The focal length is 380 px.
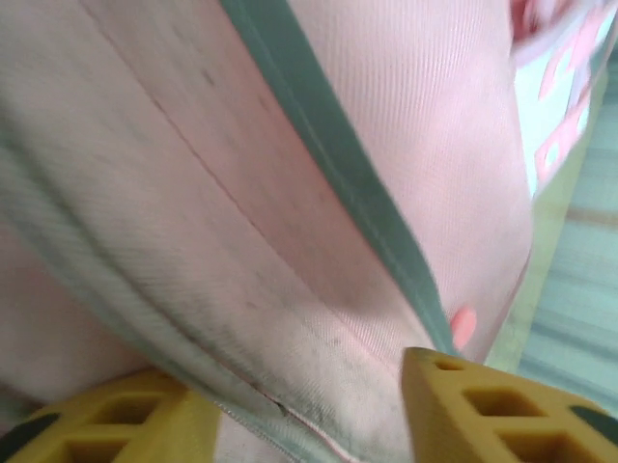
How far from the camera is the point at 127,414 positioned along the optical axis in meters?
0.073

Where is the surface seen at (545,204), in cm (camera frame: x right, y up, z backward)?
(35.9, 4.0, -56.2)

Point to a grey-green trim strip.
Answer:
(329, 164)

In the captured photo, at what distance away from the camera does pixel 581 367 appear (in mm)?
652

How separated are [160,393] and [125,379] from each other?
0.43 inches

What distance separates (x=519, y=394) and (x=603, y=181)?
0.783 meters

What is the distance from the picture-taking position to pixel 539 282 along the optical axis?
0.637m

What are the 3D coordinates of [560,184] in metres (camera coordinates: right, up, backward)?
(0.406, 0.075, -0.597)

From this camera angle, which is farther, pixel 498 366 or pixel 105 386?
pixel 498 366

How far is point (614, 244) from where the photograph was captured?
0.647 m

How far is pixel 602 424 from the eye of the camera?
0.058m

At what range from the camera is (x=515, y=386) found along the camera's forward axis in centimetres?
7.1

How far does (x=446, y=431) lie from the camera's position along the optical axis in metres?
0.066

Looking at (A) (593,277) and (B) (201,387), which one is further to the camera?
(A) (593,277)

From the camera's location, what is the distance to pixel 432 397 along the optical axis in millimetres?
72

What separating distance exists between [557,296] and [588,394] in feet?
0.548

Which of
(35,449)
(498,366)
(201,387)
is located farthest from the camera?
(498,366)

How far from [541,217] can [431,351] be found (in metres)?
0.578
